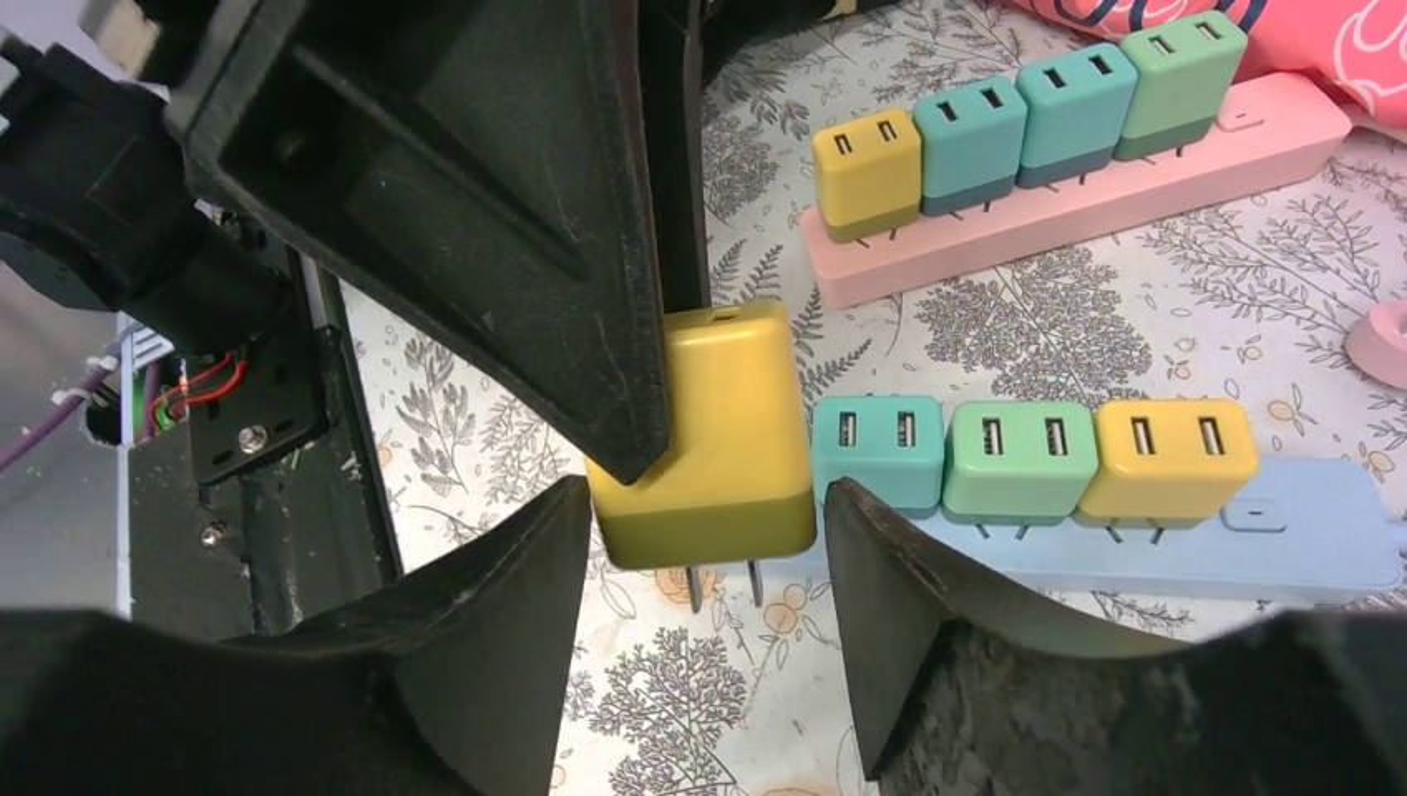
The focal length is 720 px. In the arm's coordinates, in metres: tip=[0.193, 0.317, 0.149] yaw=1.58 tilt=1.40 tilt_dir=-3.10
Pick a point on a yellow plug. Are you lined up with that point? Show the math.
Yellow plug: pixel (720, 504)
Going straight down, the gripper lands at: (706, 494)
Offset right in the image ~ 0.006 m
Offset up in the image ~ -0.009 m
Image right, in the arm's axes = (cos(yaw), sin(yaw)) = (cos(1.58), sin(1.58)) = (-0.009, 1.000)
Image up, in the arm's axes = (-sin(yaw), cos(yaw)) = (-1.000, -0.009)
Move = offset right * image right + offset up * image up = 0.006 * (-0.009, 1.000) + (-0.009) * (-1.000, -0.009) = (0.009, 0.006) m
Target = tip + move = (0.193, 0.317) + (0.009, 0.006) = (0.202, 0.323) m
Distance to move = sqrt(0.009**2 + 0.006**2) = 0.011 m
Lined up (within 0.02 m)? 0.011 < 0.02, so yes
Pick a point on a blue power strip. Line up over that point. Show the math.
Blue power strip: pixel (1316, 563)
Going straight down, the gripper lands at: (706, 494)
Offset right in the image ~ 0.170 m
Offset up in the image ~ 0.009 m, ignoring height (the point only appears below the landing spot because of the viewpoint)
Image right, in the arm's axes = (cos(yaw), sin(yaw)) = (cos(1.58), sin(1.58)) = (-0.009, 1.000)
Image up, in the arm's axes = (-sin(yaw), cos(yaw)) = (-1.000, -0.009)
Move = offset right * image right + offset up * image up = 0.170 * (-0.009, 1.000) + 0.009 * (-1.000, -0.009) = (-0.011, 0.170) m
Target = tip + move = (0.193, 0.317) + (-0.011, 0.170) = (0.182, 0.487) m
Distance to move = sqrt((-0.011)**2 + 0.170**2) = 0.170 m
Lined up before moving (within 0.02 m)? 0.170 >= 0.02, so no
